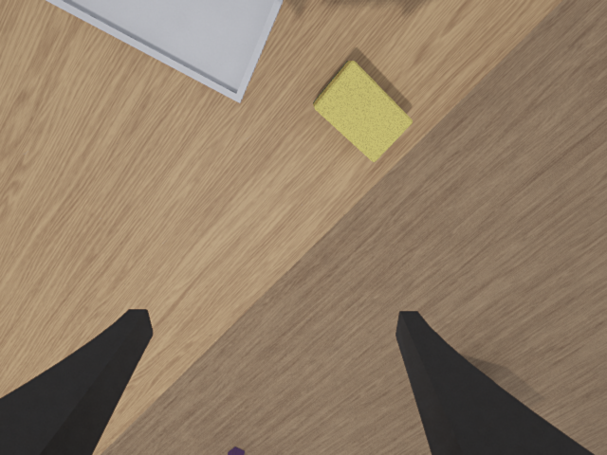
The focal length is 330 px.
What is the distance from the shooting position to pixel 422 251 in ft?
4.261

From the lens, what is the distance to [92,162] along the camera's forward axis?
0.402m

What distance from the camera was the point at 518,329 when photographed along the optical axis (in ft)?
4.913

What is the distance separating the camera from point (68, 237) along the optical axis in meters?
0.446

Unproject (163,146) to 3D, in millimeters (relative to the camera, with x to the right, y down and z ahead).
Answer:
(-166, -96, 396)

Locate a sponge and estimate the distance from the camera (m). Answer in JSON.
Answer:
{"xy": [361, 111], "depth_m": 0.352}

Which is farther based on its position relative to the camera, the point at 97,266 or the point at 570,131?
the point at 570,131

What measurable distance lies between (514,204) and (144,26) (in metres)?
1.287

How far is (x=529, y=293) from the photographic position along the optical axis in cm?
140.7

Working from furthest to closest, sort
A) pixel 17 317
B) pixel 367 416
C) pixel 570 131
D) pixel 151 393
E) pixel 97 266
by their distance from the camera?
pixel 367 416, pixel 570 131, pixel 151 393, pixel 17 317, pixel 97 266

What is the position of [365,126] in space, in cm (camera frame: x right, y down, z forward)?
(6.7, -10.8, 35.9)

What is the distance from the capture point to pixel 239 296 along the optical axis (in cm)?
49.8

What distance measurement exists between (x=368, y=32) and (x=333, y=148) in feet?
0.411

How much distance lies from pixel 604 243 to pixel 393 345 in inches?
36.58

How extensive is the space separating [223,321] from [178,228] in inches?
6.61

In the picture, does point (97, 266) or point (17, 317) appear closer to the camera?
point (97, 266)

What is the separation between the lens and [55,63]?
354 millimetres

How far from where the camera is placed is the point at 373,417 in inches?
68.73
